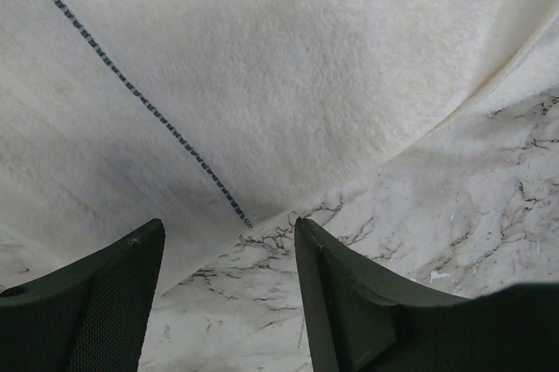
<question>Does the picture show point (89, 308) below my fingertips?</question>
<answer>yes</answer>
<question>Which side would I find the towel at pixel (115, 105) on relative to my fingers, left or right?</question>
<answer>left</answer>
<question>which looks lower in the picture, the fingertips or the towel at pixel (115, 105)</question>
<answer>the fingertips</answer>
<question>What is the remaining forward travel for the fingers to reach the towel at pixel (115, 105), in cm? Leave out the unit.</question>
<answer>3.1</answer>
